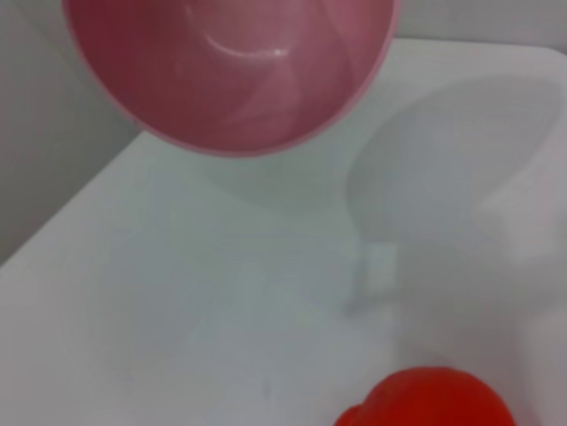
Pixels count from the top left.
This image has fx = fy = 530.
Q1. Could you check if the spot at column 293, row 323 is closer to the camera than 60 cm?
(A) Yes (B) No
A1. A

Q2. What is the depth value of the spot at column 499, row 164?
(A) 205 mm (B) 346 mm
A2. B

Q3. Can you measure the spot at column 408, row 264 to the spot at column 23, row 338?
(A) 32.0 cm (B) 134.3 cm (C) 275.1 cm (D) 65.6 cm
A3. A

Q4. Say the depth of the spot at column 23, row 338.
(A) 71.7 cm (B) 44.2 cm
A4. B

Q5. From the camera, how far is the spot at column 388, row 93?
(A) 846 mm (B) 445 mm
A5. B

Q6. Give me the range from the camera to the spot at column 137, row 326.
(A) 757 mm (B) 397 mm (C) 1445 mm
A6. B

